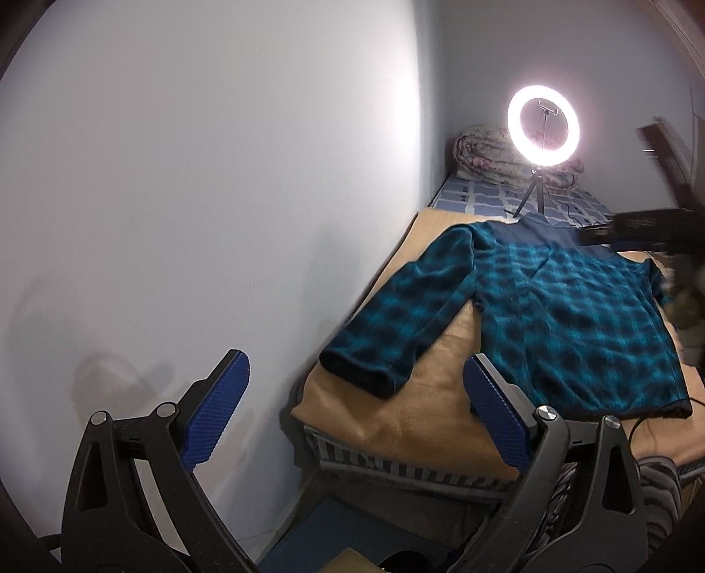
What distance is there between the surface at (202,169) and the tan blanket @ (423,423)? 0.330 m
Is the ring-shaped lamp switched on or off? Switched on
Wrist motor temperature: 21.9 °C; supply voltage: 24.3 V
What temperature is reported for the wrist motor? The wrist motor temperature is reported as 21.9 °C.
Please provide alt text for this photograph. A robot gripper's view of a blue checked shirt laid on a bed beside a plain wall, with a ring-shaped lamp behind it.
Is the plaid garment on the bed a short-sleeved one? No, the plaid garment has a long sleeve extended across the bed.
